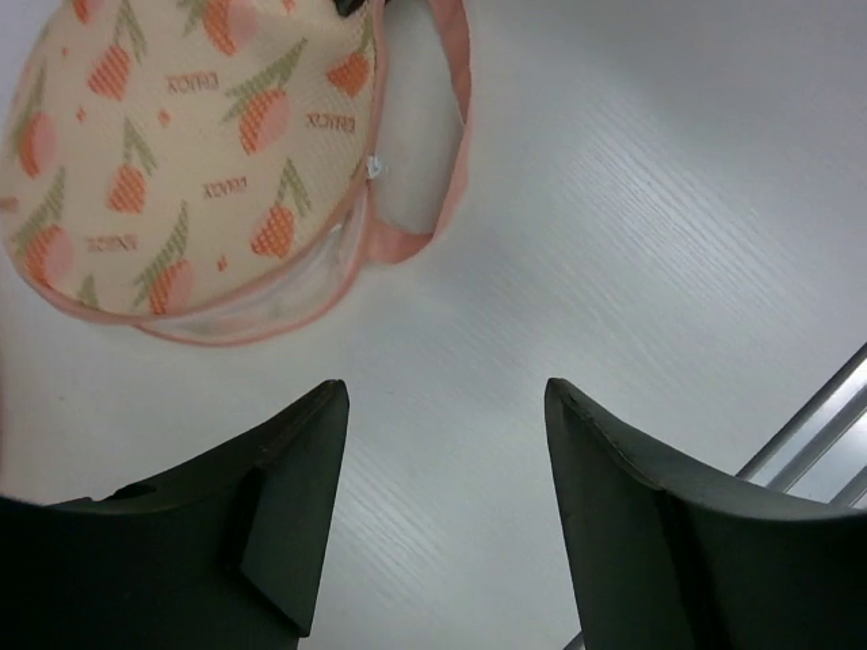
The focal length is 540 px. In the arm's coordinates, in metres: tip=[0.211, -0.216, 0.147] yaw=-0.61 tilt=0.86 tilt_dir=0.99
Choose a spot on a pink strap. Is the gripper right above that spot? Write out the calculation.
Pink strap: pixel (393, 244)
Where the gripper would land: (459, 364)
Error right in the image ≈ -0.035 m
Error up in the image ≈ 0.064 m
Image right, in the arm's axes = (cos(yaw), sin(yaw)) = (cos(-0.61), sin(-0.61)) = (0.820, -0.573)
Image up, in the arm's axes = (-sin(yaw), cos(yaw)) = (0.573, 0.820)
Move = error right × image right + error up × image up = -0.035 × (0.820, -0.573) + 0.064 × (0.573, 0.820) = (0.008, 0.073) m
New position = tip + move = (0.211, -0.216) + (0.008, 0.073) = (0.219, -0.143) m
Length of the move = √(0.008² + 0.073²) = 0.073 m
Lined up (within 0.02 m)? 0.073 ≥ 0.02, so no
